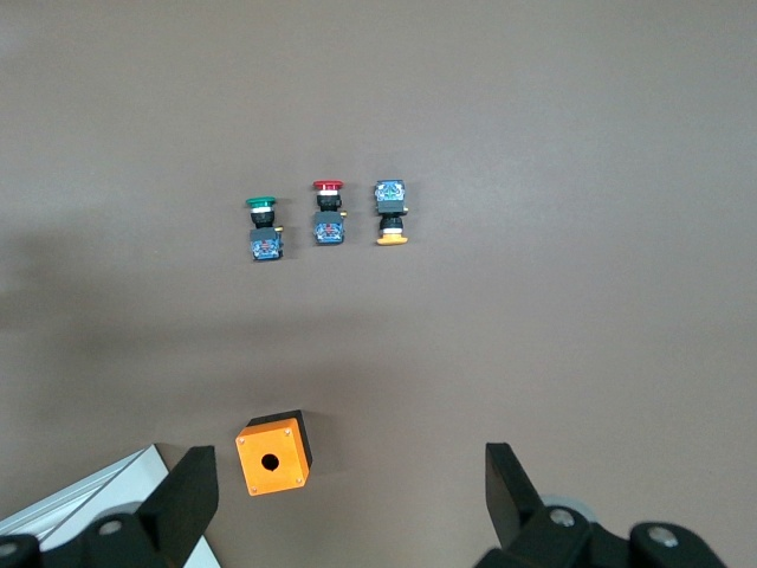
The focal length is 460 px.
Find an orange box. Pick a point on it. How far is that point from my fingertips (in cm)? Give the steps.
Where the fingertips would meet: pixel (351, 452), depth ≈ 16.4 cm
Orange box: pixel (272, 446), depth ≈ 56.1 cm
Ahead = object depth − fingertip depth = 56.1 − 16.4 = 39.7 cm
Right of the fingertips ≈ -12.3 cm
Down from the fingertips ≈ 13.8 cm
Distance = √(ahead² + right² + down²) = √(39.7² + (-12.3)² + 13.8²) = 43.8 cm
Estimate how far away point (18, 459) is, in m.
0.637
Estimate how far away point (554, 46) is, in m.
0.564
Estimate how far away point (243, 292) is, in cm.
60.6
